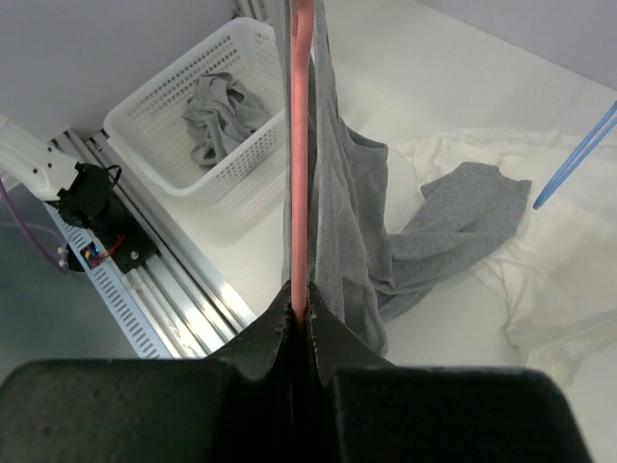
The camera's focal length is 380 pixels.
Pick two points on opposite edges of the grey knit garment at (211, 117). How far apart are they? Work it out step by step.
Physical span ≈ 13.6 cm
Edges: (191, 135), (245, 89)
Span in the image = √((245 - 191)² + (135 - 89)²) = 71 px
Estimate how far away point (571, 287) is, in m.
0.498
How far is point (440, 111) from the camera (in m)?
0.683
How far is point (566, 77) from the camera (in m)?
0.671
